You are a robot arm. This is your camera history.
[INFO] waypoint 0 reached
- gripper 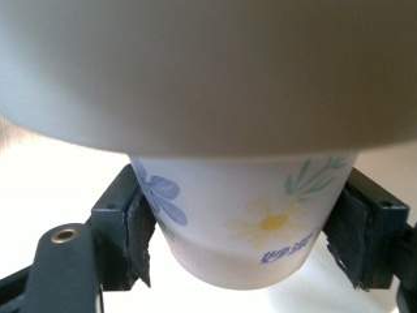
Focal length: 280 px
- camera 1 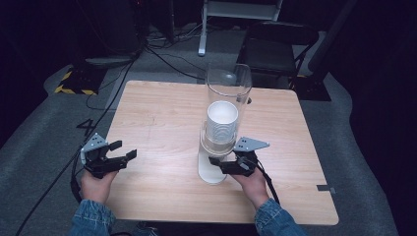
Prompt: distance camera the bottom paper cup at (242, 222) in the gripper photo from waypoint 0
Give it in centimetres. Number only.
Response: 6.3

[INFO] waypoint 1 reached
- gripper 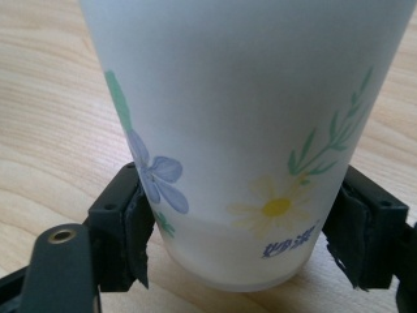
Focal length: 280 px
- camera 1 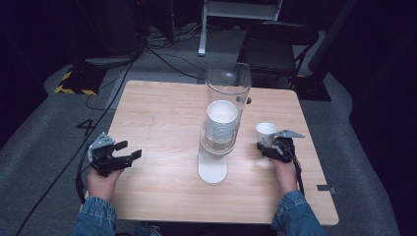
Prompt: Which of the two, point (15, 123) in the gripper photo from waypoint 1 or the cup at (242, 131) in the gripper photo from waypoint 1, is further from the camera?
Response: point (15, 123) in the gripper photo from waypoint 1

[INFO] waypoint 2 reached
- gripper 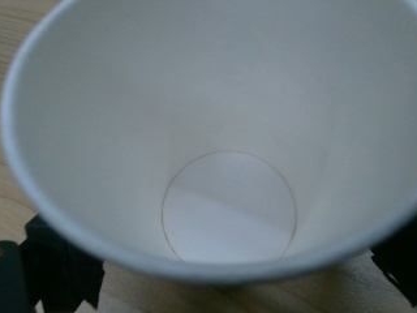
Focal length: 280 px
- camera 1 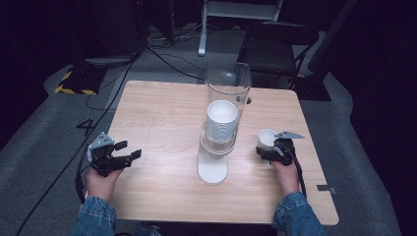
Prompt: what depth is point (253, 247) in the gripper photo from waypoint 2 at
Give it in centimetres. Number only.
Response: 10.4

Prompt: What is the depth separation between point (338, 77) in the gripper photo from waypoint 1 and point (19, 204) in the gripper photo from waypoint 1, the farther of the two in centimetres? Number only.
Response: 9.5

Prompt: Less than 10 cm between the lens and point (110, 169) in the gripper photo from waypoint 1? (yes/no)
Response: No.

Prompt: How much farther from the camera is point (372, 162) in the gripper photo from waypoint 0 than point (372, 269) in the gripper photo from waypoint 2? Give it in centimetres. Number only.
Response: 15.1

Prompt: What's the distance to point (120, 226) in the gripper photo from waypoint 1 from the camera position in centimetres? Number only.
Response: 6.9

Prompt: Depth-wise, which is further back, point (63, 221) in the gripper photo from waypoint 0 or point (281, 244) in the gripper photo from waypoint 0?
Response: point (63, 221) in the gripper photo from waypoint 0

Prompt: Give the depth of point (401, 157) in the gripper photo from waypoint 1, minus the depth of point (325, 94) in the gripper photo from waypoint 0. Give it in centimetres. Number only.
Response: 9.5

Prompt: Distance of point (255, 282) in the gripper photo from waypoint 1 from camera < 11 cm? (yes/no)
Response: Yes.

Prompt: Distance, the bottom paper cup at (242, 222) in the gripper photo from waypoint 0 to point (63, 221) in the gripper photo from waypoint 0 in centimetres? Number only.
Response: 21.4

